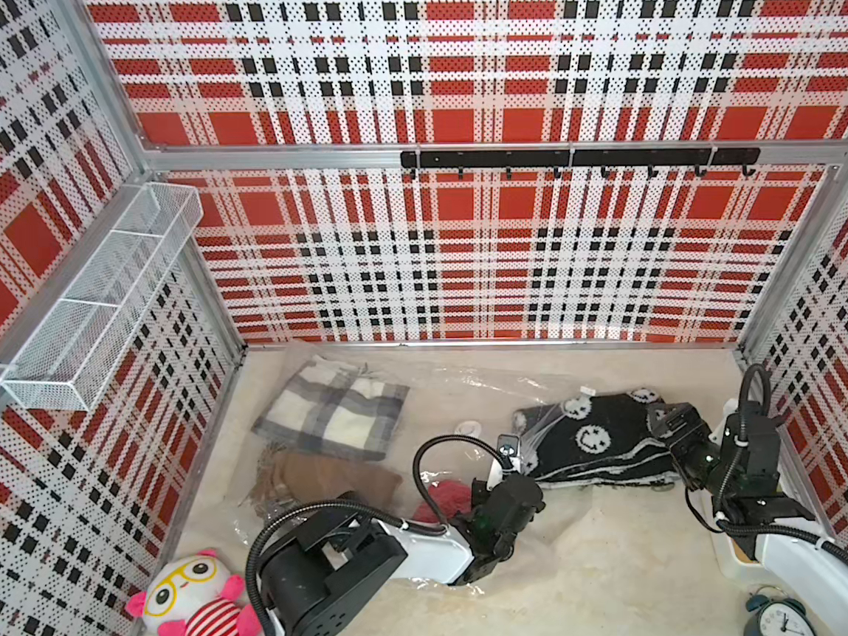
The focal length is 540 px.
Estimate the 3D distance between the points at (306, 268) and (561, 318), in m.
0.57
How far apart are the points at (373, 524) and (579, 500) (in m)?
0.52
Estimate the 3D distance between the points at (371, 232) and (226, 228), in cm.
27.4
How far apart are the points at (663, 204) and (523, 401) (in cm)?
46.0
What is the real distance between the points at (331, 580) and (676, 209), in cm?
90.4
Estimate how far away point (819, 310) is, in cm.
103.6
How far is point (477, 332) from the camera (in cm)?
128.3
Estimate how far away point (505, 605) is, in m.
0.87
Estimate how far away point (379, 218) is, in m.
1.03
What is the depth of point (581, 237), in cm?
107.6
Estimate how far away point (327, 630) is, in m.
0.50
